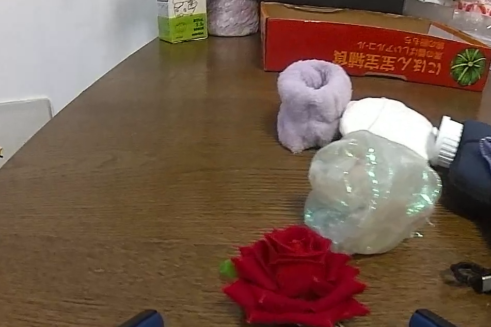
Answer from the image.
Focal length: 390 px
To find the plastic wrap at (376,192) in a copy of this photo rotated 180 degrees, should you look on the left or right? Left
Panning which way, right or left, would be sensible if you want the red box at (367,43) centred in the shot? Right
